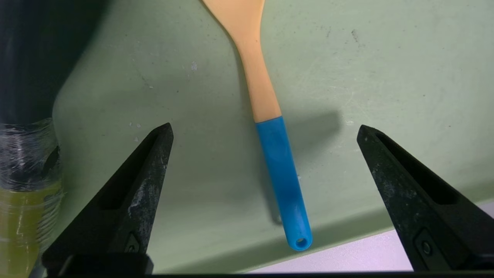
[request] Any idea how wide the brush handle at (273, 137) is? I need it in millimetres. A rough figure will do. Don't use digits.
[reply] thirteen millimetres
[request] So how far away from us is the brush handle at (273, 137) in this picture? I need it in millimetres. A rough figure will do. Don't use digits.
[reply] one hundred twenty-four millimetres
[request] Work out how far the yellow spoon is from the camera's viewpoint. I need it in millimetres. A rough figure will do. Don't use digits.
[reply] one hundred seventeen millimetres
